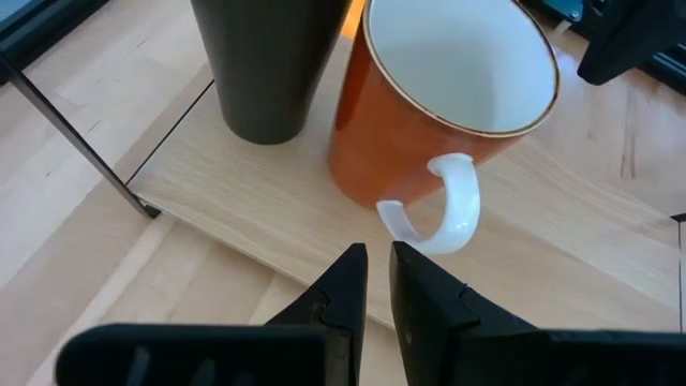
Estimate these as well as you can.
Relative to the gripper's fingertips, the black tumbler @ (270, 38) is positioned 42 mm left, 68 mm up and 62 mm forward.
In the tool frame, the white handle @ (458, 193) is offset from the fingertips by 28 mm right, 16 mm up and 16 mm forward.
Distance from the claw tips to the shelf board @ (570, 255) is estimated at 234 mm.
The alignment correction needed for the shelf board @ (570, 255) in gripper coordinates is 166 mm right and 81 mm down.
